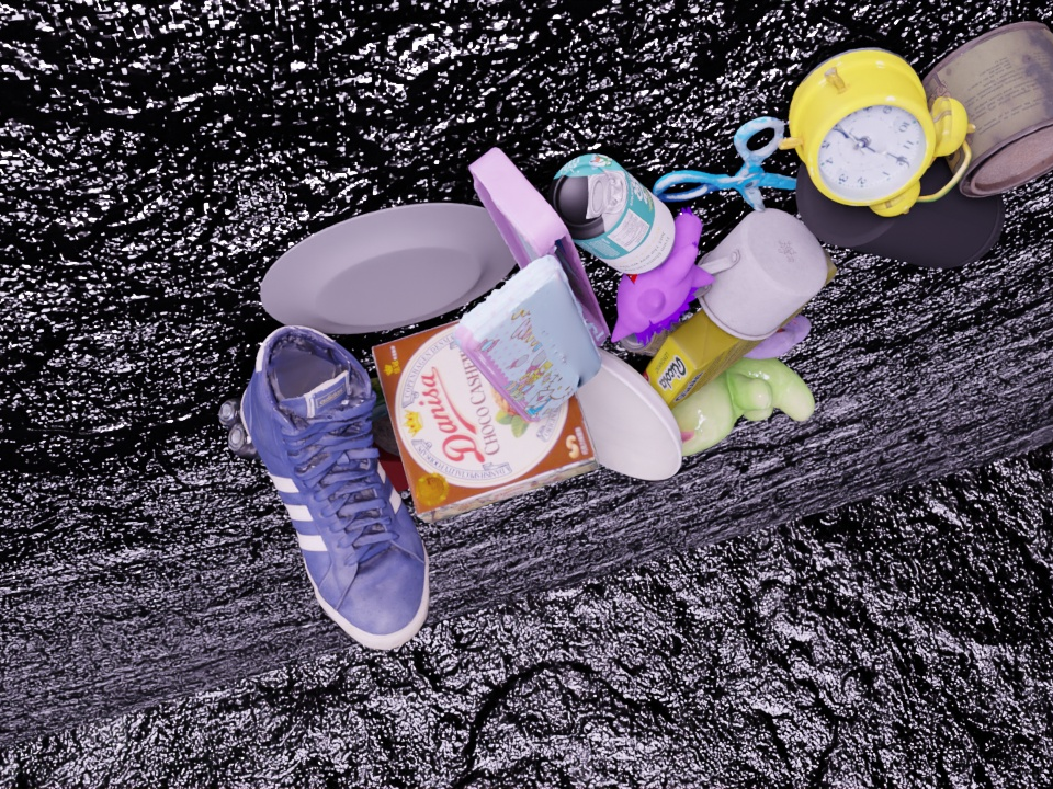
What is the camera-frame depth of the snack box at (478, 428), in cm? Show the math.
Opposite edges: (399, 455), (577, 400)
Actual size across the view ≈ 14.7 cm
Apparent size = √((577 - 399)² + (455 - 400)²) = 186 px
Focal length ≈ 1010 px
Distance = focal length · actual size / apparent size = 1010 · 14.7 / 186 = 79.8 cm
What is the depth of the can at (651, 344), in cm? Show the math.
Opposite edges: (618, 342), (668, 337)
Actual size across the view ≈ 4.7 cm
Apparent size = √((668 - 618)² + (342 - 337)²) = 50 px
Distance = focal length · actual size / apparent size = 1010 · 4.7 / 50 = 94.9 cm
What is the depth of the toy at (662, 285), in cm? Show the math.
Opposite edges: (700, 237), (611, 336)
Actual size across the view ≈ 9.5 cm
Apparent size = √((700 - 611)² + (336 - 237)²) = 133 px
Distance = focal length · actual size / apparent size = 1010 · 9.5 / 133 = 72.1 cm
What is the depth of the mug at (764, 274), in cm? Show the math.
Opposite edges: (712, 320), (808, 229)
Actual size across the view ≈ 10.3 cm
Apparent size = √((808 - 712)² + (320 - 229)²) = 132 px
Distance = focal length · actual size / apparent size = 1010 · 10.3 / 132 = 78.8 cm
